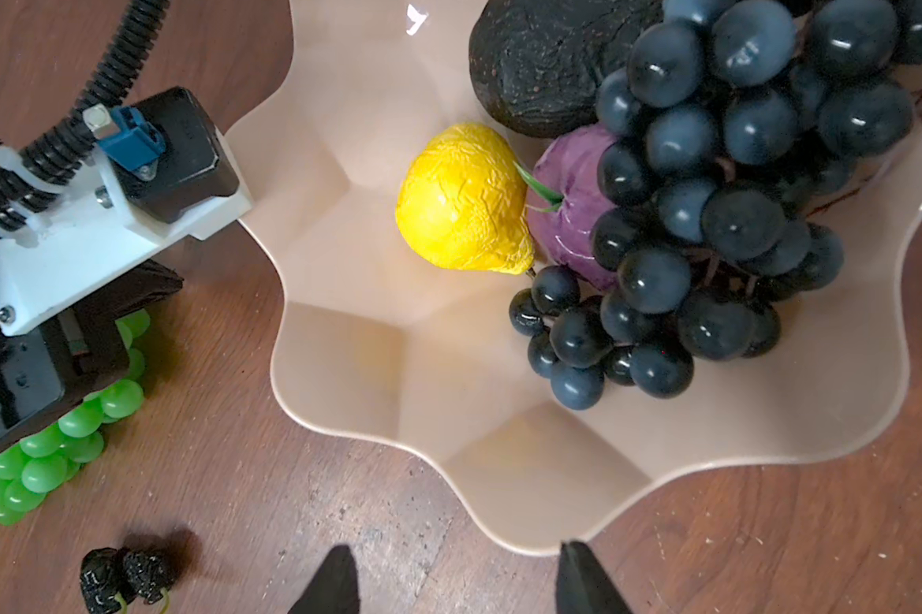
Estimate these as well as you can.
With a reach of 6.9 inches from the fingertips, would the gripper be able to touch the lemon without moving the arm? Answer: yep
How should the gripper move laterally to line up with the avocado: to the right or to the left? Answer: right
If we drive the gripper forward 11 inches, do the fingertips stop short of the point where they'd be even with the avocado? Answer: nope
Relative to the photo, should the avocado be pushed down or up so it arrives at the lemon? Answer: down
